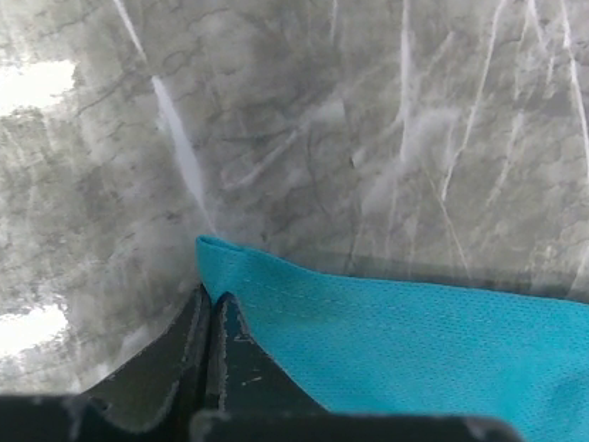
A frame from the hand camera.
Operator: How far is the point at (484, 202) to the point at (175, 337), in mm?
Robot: I'd say 103 millimetres.
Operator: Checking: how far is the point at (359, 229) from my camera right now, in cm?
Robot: Close to 15.8 centimetres.
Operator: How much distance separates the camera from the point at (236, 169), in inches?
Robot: 5.6 inches from the camera.
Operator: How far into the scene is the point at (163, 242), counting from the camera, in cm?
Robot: Its depth is about 14.3 centimetres.
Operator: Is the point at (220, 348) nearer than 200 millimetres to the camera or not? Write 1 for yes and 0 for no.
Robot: 1
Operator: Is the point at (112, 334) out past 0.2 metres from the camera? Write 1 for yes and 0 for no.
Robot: 0
